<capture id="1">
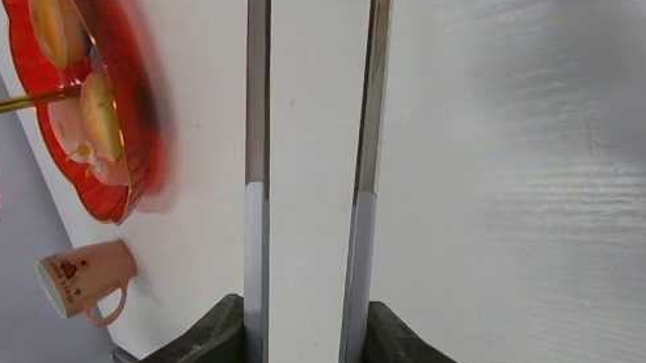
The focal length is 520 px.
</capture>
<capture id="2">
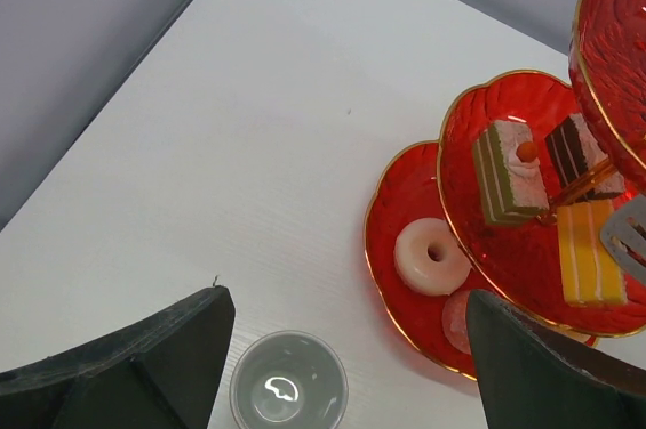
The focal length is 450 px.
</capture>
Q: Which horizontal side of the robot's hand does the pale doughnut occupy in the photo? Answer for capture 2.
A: right
